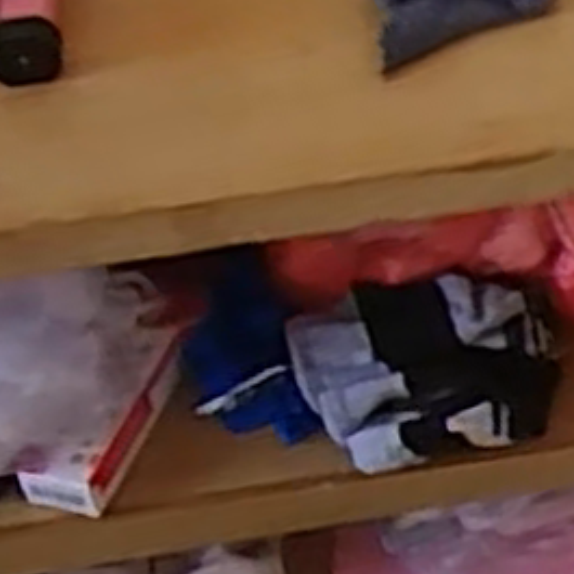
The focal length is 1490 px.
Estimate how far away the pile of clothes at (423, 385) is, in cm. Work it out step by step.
Opposite edges: (300, 392), (556, 340)
Real size: about 13.4 cm
Size in the image = sqrt((556 - 300)^2 + (392 - 340)^2) = 261 px
Depth = focal length * real size / size in the image = 1490 * 13.4 / 261 = 76.5 cm
